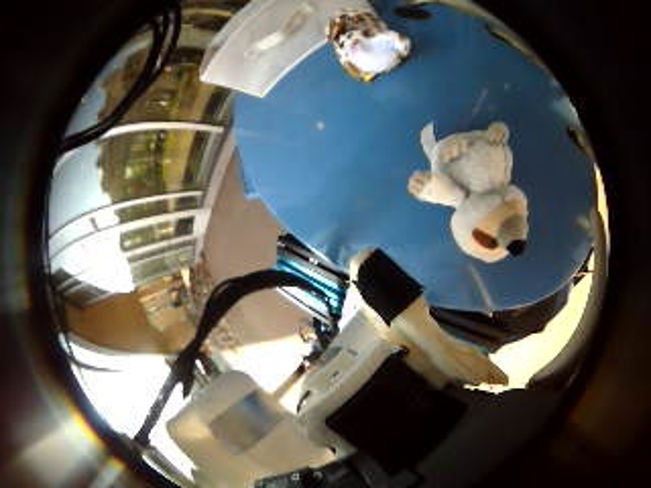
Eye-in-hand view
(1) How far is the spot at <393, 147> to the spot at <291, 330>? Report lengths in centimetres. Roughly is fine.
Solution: 209 centimetres
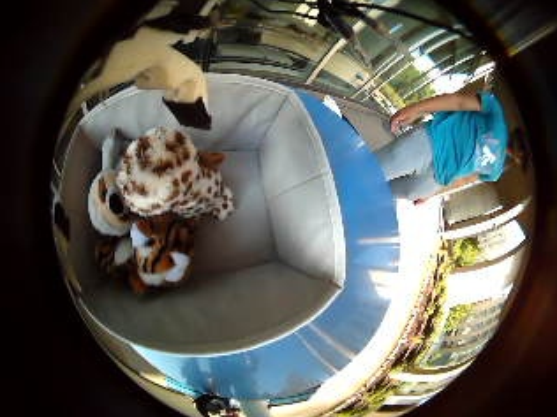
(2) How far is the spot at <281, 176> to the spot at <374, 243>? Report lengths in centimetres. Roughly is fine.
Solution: 39 centimetres
